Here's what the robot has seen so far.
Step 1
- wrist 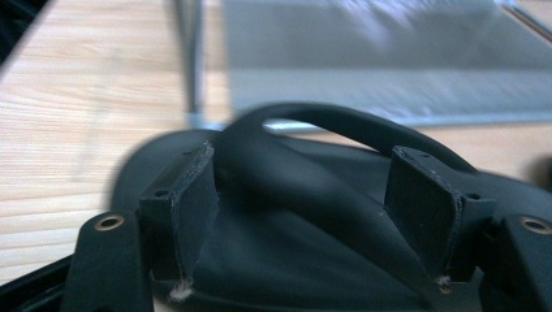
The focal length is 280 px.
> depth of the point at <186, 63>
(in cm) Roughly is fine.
~27 centimeters.
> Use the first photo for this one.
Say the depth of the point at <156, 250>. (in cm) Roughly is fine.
~7 centimeters.
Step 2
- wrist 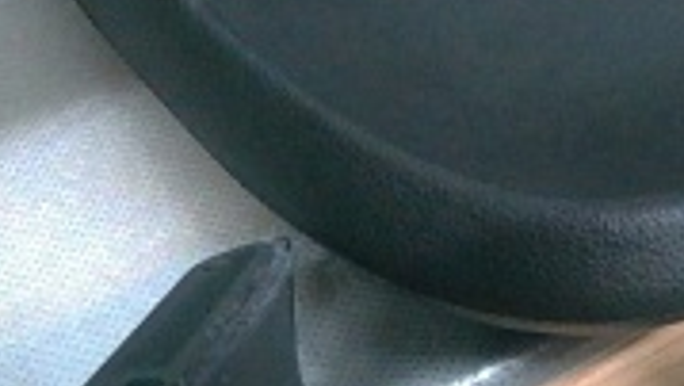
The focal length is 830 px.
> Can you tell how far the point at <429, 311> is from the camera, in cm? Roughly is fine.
~10 centimeters.
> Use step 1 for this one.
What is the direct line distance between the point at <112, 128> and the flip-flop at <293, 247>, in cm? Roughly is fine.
~16 centimeters.
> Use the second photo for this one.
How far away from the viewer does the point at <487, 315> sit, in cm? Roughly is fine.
~8 centimeters.
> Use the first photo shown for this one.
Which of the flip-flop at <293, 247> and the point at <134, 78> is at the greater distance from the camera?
The point at <134, 78>.
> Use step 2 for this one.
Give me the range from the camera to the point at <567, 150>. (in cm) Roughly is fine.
~8 centimeters.
